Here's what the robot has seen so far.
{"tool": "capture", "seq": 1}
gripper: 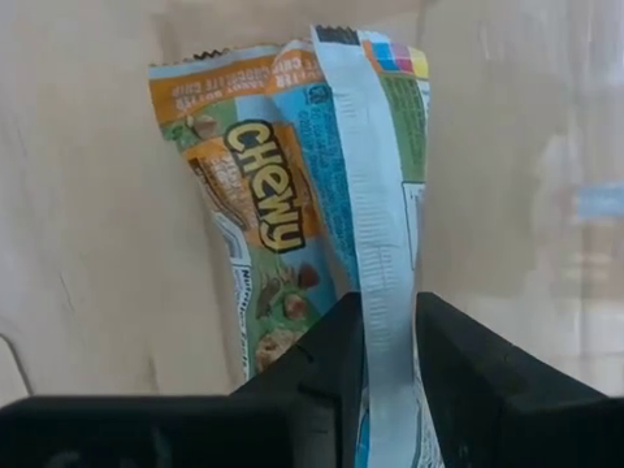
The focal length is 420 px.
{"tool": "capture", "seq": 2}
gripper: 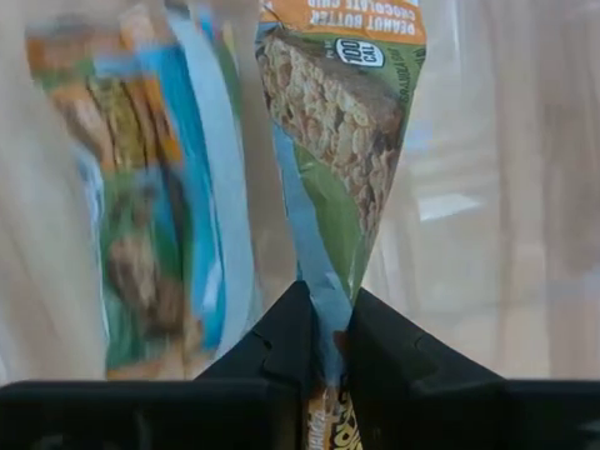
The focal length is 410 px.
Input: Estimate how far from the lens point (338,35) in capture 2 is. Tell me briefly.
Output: About 0.096 m.
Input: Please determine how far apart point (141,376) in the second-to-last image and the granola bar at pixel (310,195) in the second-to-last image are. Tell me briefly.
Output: Roughly 0.094 m in a straight line.
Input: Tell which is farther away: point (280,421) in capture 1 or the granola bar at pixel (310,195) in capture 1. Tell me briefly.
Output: The granola bar at pixel (310,195) in capture 1 is the farther one.
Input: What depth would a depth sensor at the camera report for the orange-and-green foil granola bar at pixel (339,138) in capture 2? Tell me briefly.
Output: Somewhere near 0.094 m.
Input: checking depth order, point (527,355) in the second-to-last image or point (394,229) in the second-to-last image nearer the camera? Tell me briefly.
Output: Point (527,355) in the second-to-last image is in front.
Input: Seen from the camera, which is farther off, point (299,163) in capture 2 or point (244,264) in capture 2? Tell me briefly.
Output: Looks like point (244,264) in capture 2.
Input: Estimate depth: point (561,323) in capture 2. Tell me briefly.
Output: Estimated at 0.206 m.
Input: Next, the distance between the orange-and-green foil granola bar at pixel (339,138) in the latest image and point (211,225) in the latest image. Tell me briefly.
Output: Somewhere around 0.068 m.
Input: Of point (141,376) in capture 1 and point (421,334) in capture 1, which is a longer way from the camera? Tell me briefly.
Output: It would be point (141,376) in capture 1.
